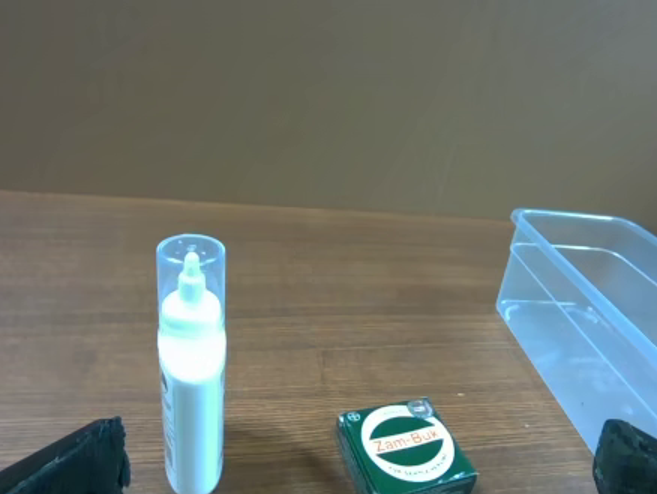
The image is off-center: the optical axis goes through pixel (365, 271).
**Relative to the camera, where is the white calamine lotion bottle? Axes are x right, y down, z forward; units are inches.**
(-3.0, -0.3, 8.3)

